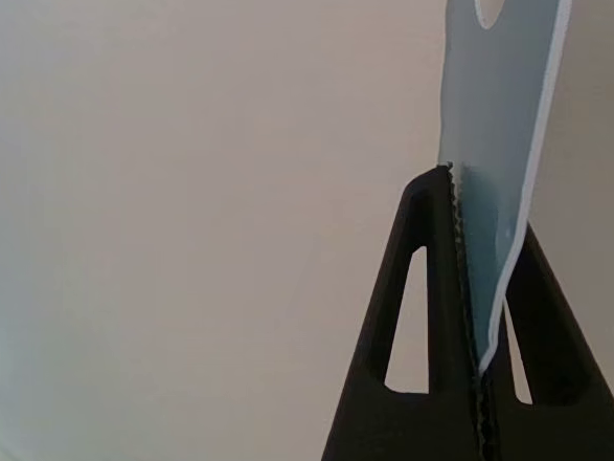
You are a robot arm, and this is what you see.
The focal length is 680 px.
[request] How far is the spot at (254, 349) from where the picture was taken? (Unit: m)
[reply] Somewhere near 0.355 m.
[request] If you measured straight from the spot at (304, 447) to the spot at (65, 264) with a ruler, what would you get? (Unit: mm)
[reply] Straight line: 203 mm.
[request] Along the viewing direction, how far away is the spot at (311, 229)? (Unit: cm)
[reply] Approximately 26.3 cm.
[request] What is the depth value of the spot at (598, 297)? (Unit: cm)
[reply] Its depth is about 18.6 cm.
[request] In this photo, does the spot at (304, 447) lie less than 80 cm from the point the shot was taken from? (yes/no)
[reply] yes
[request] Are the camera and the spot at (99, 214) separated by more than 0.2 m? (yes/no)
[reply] yes
